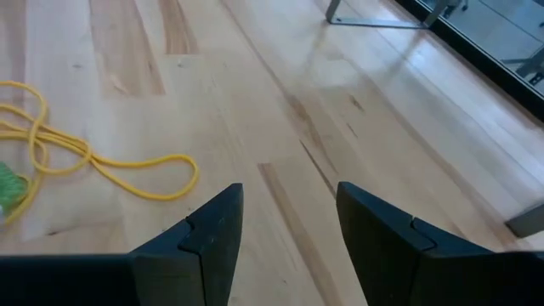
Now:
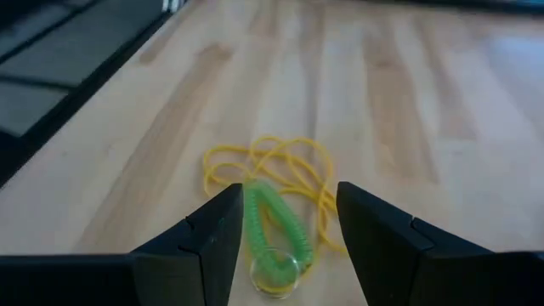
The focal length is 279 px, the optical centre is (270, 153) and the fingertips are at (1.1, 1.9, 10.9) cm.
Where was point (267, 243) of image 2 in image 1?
out of view
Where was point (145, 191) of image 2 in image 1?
out of view
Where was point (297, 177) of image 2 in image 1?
[2, 123]
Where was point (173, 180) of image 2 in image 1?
out of view
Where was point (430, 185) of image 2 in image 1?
[157, 98]
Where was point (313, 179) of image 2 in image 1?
[24, 120]
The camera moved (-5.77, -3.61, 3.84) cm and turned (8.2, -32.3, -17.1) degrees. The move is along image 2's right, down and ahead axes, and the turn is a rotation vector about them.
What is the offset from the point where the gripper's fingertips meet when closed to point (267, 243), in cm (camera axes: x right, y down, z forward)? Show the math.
In image 1: out of view, so can't triangulate
Depth ≈ 15.1 cm
Right of the camera = (x − centre x) × depth ÷ focal length = (267 − 270) × 15.1 ÷ 279 = -0.2 cm
Down from the camera = (y − centre y) × depth ÷ focal length = (243 − 153) × 15.1 ÷ 279 = 4.9 cm
From the fingertips = (right, down, depth) − fingertips = (-0.2, 4.9, 15.1) − (1.1, 1.9, 10.9) = (-1.3, 3.0, 4.2) cm
Would the fingertips close on that exact spot? no
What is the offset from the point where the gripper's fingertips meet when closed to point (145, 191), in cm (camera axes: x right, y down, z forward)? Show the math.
In image 1: out of view, so can't triangulate
Depth ≈ 17.0 cm
Right of the camera = (x − centre x) × depth ÷ focal length = (145 − 270) × 17.0 ÷ 279 = -7.6 cm
Down from the camera = (y − centre y) × depth ÷ focal length = (191 − 153) × 17.0 ÷ 279 = 2.3 cm
From the fingertips = (right, down, depth) − fingertips = (-7.6, 2.3, 17.0) − (1.1, 1.9, 10.9) = (-8.7, 0.4, 6.1) cm
Would the fingertips close on that exact spot? no
